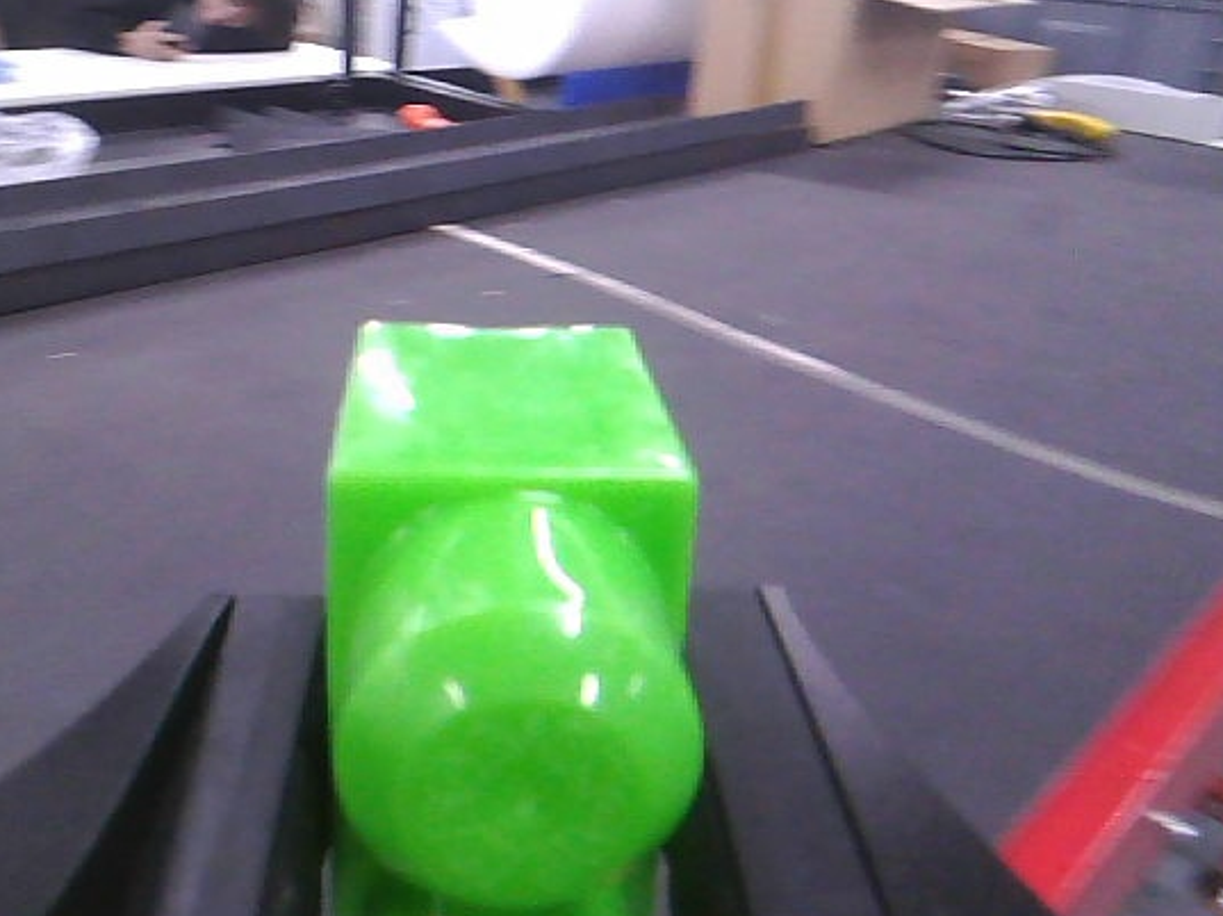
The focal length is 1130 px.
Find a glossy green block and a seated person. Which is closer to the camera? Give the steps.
Glossy green block: at (513, 534), depth ≈ 9.5 cm
Seated person: at (240, 5), depth ≈ 262.7 cm
Compare the depths: 9.5 < 262.7
Closer to the camera: glossy green block
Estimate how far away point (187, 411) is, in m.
0.816
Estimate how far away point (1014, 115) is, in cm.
190.6
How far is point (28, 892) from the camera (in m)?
0.073
